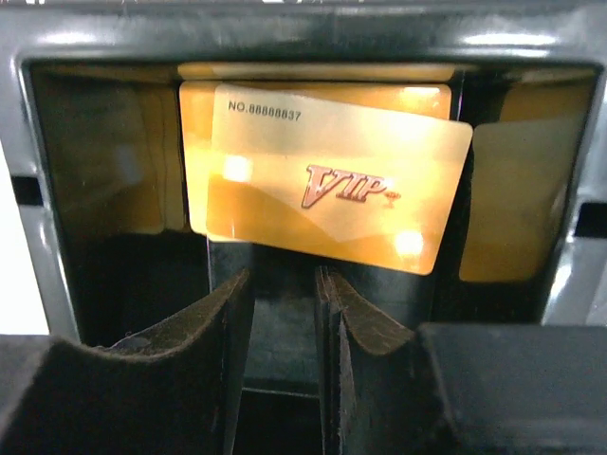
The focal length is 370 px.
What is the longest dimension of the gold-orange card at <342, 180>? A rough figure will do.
4 in
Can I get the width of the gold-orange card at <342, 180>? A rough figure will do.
2 in
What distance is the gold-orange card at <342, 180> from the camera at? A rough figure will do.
5 in
